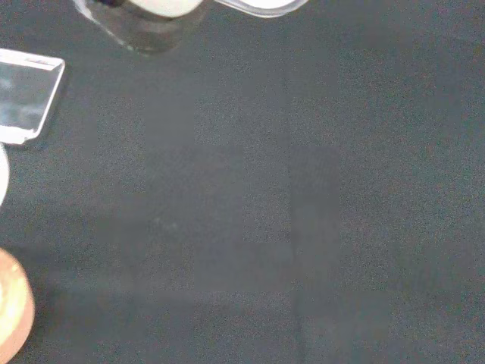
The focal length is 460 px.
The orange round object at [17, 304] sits 27.5 centimeters from the camera.
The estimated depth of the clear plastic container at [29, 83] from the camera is 41.7 centimeters.
